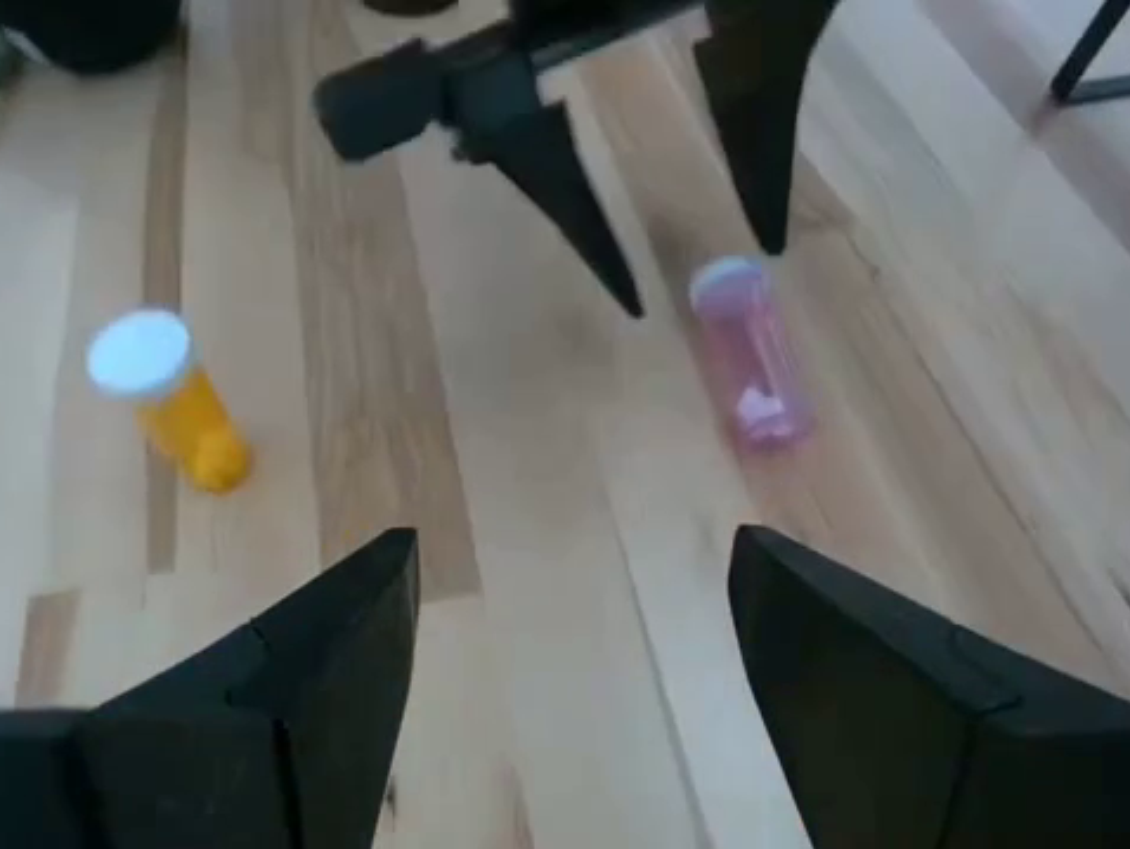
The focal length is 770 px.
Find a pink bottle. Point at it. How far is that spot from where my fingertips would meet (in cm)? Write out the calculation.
Where the fingertips would meet: pixel (582, 560), depth ≈ 10.9 cm
Pink bottle: pixel (757, 386), depth ≈ 25.5 cm
Ahead = object depth - fingertip depth = 25.5 - 10.9 = 14.6 cm
Right of the fingertips ≈ 7.2 cm
Down from the fingertips ≈ -3.3 cm
Total distance = sqrt(ahead^2 + right^2 + down^2) = sqrt(14.6^2 + 7.2^2 + (-3.3)^2) = 16.6 cm
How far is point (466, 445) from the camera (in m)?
0.250
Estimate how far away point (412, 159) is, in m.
0.324
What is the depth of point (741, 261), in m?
0.255
